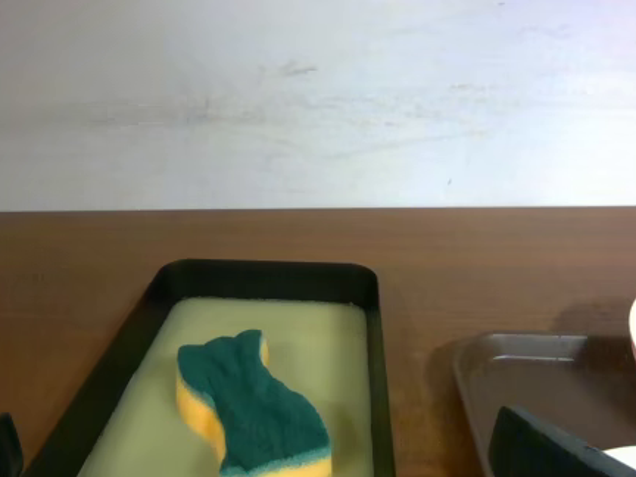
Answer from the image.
The side-to-side move that centers the gripper on the brown tray at (567, 376) is 0.218 meters to the right.
Measured from the fingertips, the green-and-yellow sponge at (259, 421) is 0.189 meters away.
Moving straight along its axis, the tool tip reaches the level of the brown tray at (567, 376) after 0.197 meters.
